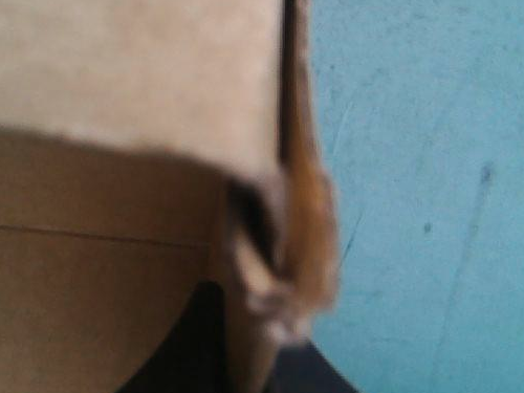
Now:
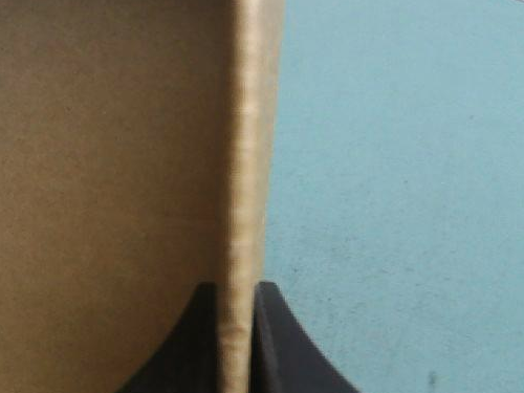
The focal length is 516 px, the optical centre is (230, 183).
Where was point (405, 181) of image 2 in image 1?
out of view
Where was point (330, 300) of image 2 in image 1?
[333, 67]
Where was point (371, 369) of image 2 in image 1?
[396, 165]
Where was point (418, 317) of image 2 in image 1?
[477, 81]
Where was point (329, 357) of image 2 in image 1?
[331, 153]
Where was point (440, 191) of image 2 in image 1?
out of view
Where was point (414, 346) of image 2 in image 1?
[467, 126]
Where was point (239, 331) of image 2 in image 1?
moved
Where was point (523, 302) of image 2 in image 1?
out of view
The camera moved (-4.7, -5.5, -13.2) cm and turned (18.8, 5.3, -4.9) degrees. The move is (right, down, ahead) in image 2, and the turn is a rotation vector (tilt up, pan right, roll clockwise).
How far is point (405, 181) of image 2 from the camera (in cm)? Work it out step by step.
Same point in image 1: out of view, so can't triangulate
Estimated depth ≈ 41.4 cm
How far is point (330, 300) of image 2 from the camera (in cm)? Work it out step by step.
Same point in image 1: (333, 67)
Lens distortion: small
Corrected for the turn = (333, 67) rotated by (-18.8, -5.3, 4.9) degrees = (285, 246)
Shift in y = 246 - 300 = -54 px
Pixels from centre = 246 - 183 = 63 px
Depth = (focal length * move down - pixels from centre * move ahead) / shift = (516 * (-5.5) - 63 * (-13.2)) / (-54) = (-2838 - (-831.6)) / (-54) = -2006.4 / (-54) = 37.2 cm
